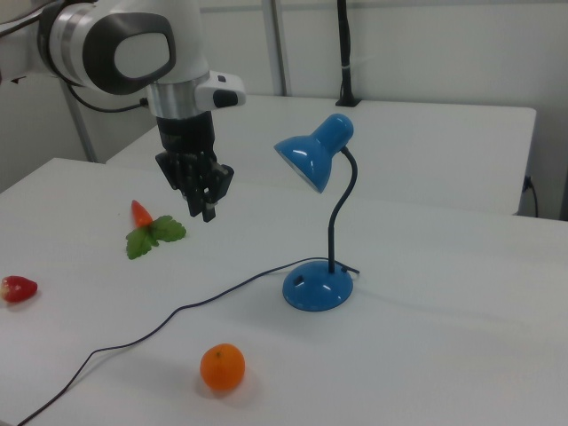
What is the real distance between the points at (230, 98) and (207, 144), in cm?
7.4
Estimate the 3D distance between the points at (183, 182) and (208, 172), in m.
0.052
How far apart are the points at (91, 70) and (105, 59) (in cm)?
2.0
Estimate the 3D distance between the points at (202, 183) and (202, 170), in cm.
2.9
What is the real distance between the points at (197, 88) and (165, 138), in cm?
9.0
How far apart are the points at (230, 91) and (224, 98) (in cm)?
1.2
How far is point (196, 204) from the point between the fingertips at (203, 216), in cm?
2.2
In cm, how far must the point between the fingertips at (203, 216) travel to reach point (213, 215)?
2.6
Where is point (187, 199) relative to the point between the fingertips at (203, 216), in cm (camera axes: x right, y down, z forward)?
-2.2, -2.7, -1.8
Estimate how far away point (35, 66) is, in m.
0.646
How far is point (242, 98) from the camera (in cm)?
71.1
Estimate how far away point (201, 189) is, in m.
0.779
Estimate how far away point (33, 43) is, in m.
0.632
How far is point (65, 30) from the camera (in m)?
0.597
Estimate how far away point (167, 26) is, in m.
0.621
